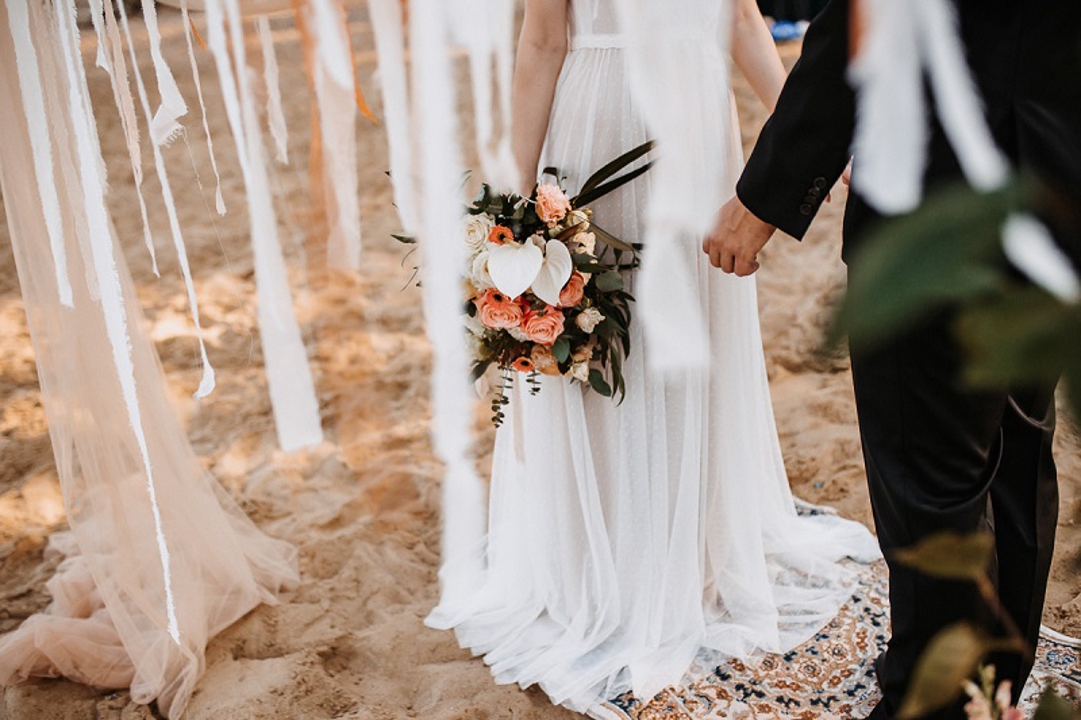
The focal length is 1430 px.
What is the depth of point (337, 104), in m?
2.356
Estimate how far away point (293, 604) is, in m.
2.650
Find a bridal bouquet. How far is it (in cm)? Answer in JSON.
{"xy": [547, 284], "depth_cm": 220.4}
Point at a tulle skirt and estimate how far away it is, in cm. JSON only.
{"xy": [646, 481], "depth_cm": 240.7}
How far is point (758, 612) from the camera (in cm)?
249.9
